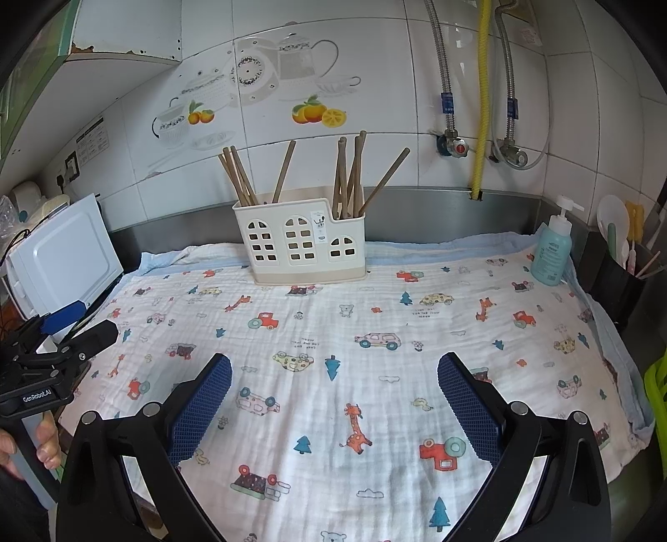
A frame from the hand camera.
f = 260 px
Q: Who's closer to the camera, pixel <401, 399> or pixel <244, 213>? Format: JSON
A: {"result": "pixel <401, 399>"}
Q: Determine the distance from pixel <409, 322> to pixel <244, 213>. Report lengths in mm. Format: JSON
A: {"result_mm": 279}
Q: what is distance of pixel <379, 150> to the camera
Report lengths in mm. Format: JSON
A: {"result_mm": 431}
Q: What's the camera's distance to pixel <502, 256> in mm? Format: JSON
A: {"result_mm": 431}
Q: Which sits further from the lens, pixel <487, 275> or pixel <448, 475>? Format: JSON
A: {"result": "pixel <487, 275>"}
